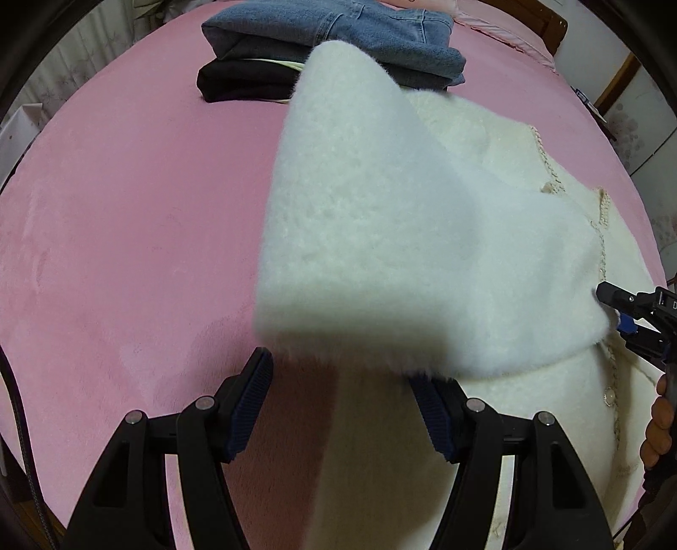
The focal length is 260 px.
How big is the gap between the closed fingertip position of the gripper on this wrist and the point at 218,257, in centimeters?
8.7

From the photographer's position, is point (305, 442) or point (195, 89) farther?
point (195, 89)

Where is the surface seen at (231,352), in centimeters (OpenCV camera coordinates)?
(-5.5, 3.4, 12.3)

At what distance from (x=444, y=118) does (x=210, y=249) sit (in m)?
0.213

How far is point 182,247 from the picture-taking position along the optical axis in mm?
140

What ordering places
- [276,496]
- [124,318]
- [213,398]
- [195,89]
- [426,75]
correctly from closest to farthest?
[213,398]
[276,496]
[124,318]
[426,75]
[195,89]

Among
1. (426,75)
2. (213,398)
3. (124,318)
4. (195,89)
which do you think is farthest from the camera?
(195,89)

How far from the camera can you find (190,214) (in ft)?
0.486

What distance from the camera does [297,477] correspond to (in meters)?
0.105

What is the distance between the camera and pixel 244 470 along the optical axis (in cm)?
10.2

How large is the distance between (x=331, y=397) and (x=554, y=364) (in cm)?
15.4

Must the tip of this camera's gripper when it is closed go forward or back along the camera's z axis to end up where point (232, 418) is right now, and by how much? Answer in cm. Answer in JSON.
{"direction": "back", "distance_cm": 6.1}

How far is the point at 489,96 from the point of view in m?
0.269

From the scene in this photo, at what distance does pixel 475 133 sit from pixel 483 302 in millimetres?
169

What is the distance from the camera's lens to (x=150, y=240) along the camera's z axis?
0.458 ft

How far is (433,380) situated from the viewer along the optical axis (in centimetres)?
9.2

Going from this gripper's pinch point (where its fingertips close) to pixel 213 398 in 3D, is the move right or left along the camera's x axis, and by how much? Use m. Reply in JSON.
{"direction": "left", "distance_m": 0.042}

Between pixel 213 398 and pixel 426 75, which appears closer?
pixel 213 398

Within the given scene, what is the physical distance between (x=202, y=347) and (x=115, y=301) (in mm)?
78

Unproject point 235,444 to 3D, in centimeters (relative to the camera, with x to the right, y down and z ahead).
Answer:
(-3.2, 4.9, 6.5)

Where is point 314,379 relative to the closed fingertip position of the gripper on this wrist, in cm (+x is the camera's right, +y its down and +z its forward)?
(-1.1, 1.1, -0.9)

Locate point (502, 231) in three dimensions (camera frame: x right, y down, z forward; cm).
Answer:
(11.1, -3.7, 14.7)

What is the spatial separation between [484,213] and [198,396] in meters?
0.205

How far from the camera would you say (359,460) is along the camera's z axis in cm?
10.8

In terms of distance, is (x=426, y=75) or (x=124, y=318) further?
(x=426, y=75)

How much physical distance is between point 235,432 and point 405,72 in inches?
10.60

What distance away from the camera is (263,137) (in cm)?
17.5
